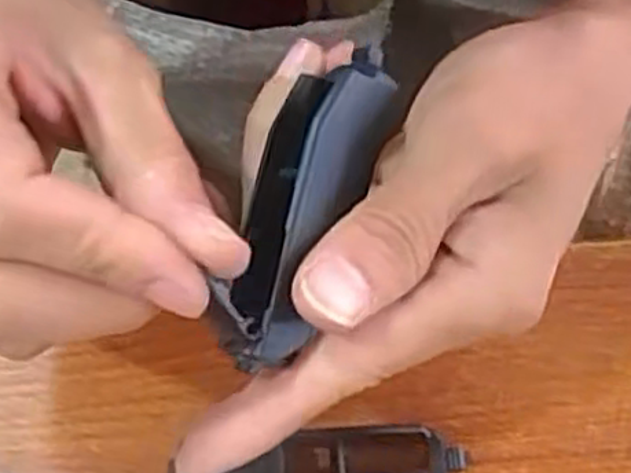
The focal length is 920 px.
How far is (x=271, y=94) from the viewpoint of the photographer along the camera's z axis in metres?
0.214

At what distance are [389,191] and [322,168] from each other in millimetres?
15

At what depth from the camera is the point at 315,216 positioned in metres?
0.189

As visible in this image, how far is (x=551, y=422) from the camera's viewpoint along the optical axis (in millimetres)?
256

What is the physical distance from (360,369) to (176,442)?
3.37 inches

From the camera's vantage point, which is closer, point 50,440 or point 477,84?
point 477,84

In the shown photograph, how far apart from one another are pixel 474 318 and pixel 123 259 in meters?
0.073

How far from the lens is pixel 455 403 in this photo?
0.849 feet

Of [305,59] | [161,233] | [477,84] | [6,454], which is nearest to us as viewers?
[161,233]

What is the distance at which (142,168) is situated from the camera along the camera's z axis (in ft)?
0.577

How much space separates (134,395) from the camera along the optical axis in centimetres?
25.7

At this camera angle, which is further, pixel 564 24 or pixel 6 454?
pixel 6 454

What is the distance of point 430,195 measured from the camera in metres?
0.187

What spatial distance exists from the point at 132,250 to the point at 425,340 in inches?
2.48

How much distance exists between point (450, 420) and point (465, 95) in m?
0.104

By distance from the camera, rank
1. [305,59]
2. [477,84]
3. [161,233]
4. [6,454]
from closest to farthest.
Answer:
[161,233], [477,84], [305,59], [6,454]

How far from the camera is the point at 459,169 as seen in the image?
18.6 centimetres

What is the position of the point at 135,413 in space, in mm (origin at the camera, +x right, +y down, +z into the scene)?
(-50, 49, 255)

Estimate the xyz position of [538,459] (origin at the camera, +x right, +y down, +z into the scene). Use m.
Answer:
(0.061, 0.062, 0.252)

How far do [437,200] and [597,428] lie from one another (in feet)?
0.348

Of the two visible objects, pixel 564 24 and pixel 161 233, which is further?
pixel 564 24

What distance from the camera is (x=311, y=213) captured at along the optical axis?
18.9 centimetres

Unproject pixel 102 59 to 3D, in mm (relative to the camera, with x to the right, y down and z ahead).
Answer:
(-44, -36, 190)
